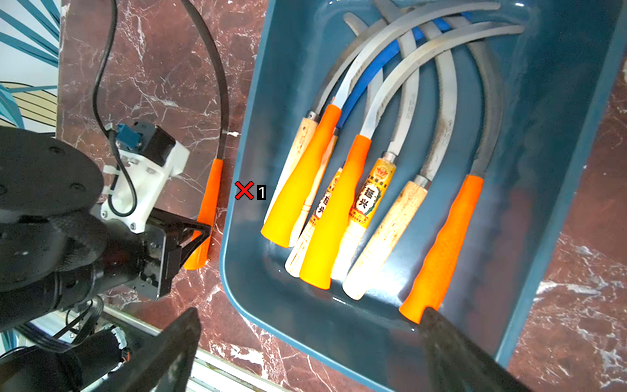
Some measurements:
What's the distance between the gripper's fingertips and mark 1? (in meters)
0.160 meters
